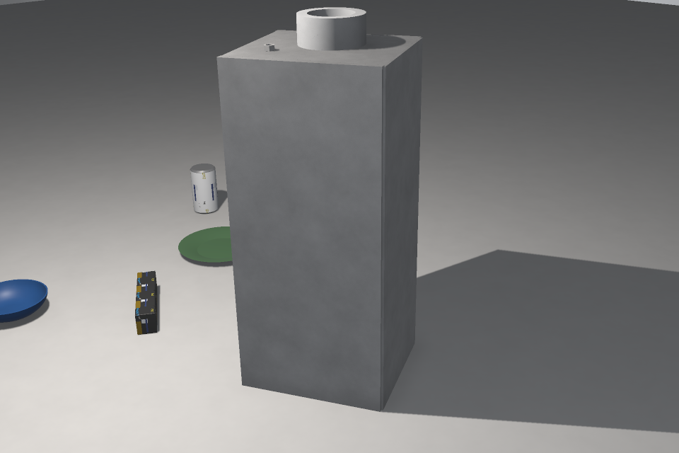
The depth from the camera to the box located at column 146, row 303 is 1.60 m.
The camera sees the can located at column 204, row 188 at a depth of 2.11 m.
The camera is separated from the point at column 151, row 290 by 1.65 m.
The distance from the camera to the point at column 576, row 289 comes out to 1.72 m.
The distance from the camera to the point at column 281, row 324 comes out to 1.34 m.
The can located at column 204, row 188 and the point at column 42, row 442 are 0.94 m apart.
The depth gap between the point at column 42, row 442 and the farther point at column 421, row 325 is 0.31 m.
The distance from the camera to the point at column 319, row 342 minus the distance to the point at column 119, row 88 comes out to -2.11 m.
